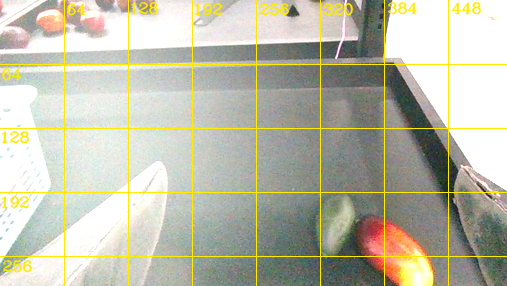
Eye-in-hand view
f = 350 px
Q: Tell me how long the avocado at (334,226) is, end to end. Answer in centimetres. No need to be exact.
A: 9
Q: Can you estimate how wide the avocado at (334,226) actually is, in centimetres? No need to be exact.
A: 5
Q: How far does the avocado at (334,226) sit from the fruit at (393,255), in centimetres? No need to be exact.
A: 9
